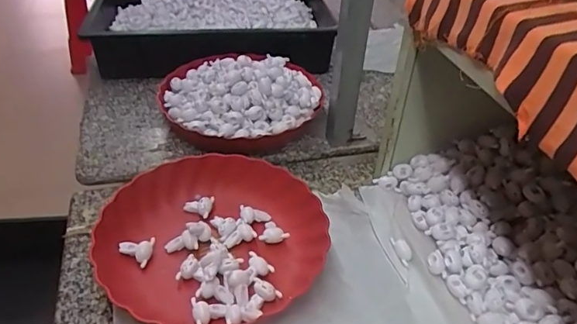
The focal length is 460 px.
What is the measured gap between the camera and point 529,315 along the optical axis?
440 mm

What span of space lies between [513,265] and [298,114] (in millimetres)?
335

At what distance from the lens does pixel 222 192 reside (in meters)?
0.60

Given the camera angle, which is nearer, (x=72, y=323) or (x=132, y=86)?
(x=72, y=323)

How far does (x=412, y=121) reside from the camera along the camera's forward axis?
561 millimetres

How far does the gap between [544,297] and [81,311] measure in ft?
1.48

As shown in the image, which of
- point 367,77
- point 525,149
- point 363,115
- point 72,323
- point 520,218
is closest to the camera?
point 72,323

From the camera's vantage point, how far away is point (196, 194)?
588mm

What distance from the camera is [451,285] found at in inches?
18.96

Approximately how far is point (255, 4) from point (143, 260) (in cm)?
63.3

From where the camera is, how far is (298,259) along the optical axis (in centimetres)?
52.4

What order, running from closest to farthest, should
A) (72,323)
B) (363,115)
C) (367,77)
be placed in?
(72,323), (363,115), (367,77)

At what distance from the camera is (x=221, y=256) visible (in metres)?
0.49

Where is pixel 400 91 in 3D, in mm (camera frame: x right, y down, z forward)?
(124, -78, 526)

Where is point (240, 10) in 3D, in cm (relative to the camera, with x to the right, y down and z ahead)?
(-9.9, -30.8, 93.8)

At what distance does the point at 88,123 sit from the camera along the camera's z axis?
2.345 ft

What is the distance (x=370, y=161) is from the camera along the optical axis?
683 millimetres

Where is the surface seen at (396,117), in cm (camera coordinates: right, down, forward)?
(12.5, -5.2, 55.1)

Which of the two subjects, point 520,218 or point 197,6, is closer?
point 520,218

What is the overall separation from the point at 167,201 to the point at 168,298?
14.2 centimetres

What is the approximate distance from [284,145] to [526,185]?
0.31m

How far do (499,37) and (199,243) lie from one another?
0.36m
